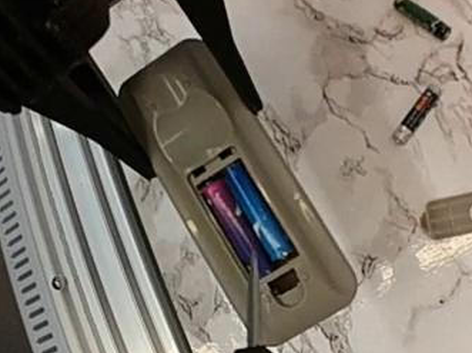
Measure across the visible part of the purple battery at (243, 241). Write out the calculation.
Real size ≈ 4.3 cm
Opposite edges: (209, 181), (263, 275)
Apparent size = √((263 − 209)² + (275 − 181)²) = 108 px
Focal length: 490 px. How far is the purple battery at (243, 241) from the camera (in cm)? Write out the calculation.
Depth = focal length × real size / apparent size = 490 × 4.3 / 108 = 19.5 cm
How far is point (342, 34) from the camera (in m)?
0.315
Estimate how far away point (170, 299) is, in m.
0.333
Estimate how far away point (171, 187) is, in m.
0.200
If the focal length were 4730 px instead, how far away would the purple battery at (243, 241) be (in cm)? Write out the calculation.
Depth = focal length × real size / apparent size = 4730 × 4.3 / 108 = 188.3 cm
